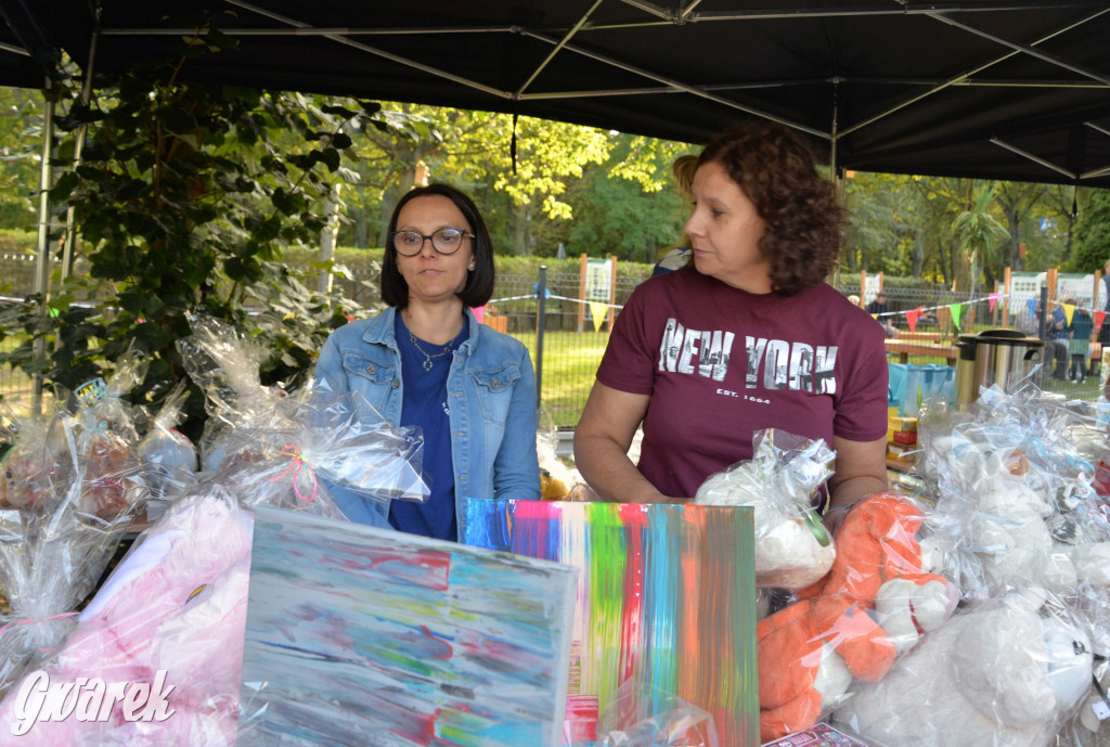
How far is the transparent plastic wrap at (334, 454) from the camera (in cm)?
136.4
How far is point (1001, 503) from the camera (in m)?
1.182
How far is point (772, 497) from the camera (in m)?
1.094
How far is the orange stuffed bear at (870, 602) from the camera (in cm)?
102.5
